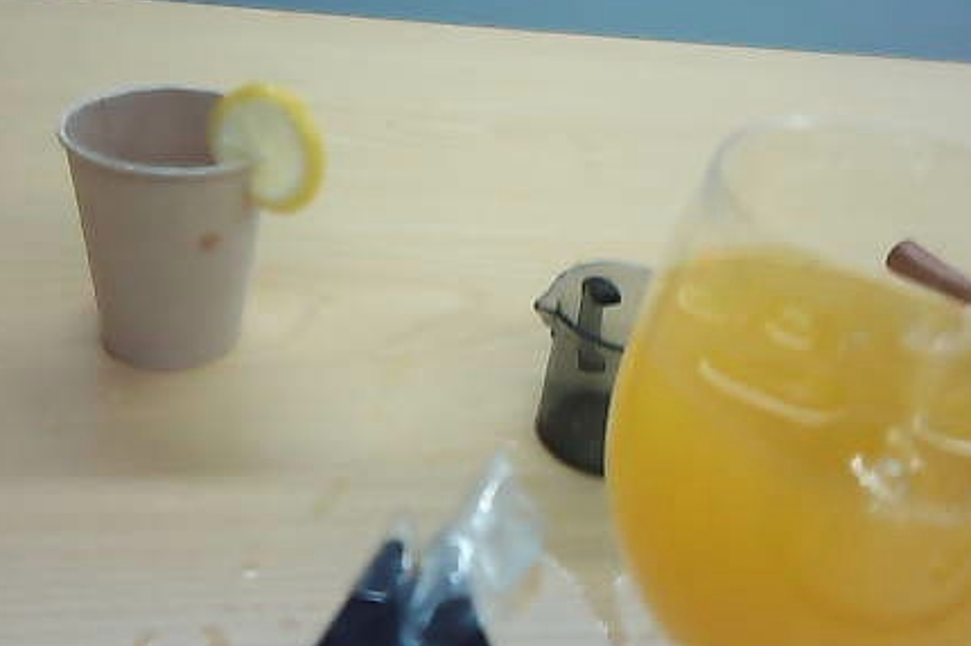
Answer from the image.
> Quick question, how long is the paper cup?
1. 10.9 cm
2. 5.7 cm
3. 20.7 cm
1
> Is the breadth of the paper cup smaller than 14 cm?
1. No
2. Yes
2
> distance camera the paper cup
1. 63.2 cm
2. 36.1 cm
2
